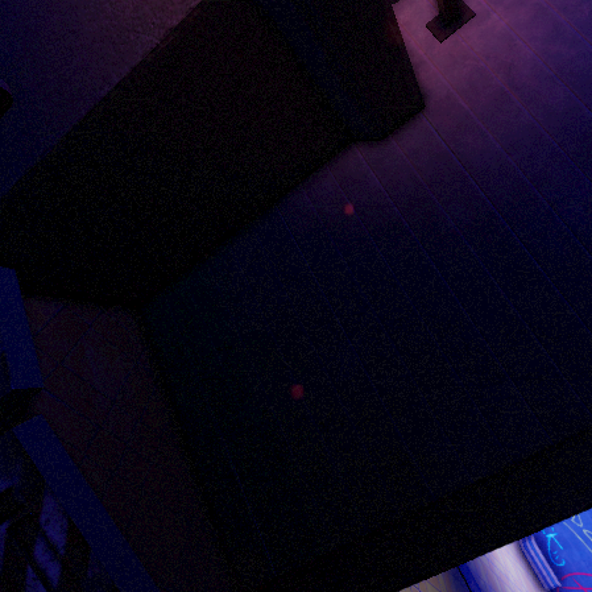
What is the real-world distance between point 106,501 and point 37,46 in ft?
17.0

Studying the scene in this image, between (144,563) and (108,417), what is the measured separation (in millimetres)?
1850

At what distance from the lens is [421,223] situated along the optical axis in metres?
5.53

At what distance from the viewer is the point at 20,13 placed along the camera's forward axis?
195 inches

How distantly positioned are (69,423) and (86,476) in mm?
675

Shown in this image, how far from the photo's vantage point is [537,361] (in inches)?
184

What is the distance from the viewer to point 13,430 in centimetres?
400

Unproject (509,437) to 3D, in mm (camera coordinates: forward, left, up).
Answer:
(4718, -2484, -1621)

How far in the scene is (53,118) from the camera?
4380mm

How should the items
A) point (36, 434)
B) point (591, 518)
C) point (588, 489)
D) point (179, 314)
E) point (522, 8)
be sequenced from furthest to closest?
1. point (591, 518)
2. point (179, 314)
3. point (522, 8)
4. point (588, 489)
5. point (36, 434)

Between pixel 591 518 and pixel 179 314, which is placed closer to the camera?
pixel 179 314

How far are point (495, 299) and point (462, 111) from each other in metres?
2.59

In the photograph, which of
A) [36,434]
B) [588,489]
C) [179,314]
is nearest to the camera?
[36,434]

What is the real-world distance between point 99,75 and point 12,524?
13.8 ft

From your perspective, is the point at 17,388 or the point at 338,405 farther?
the point at 338,405

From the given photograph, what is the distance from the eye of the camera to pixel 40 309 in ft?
19.9

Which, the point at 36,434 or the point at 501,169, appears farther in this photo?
the point at 501,169

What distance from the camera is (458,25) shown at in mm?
5629

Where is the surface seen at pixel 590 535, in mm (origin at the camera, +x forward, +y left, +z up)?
(20508, -14972, -12129)

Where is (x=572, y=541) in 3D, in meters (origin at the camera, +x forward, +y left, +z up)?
(20.82, -14.27, -12.54)

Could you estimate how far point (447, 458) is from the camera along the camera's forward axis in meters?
5.00

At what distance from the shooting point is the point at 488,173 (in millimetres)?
5204

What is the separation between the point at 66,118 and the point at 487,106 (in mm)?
4928
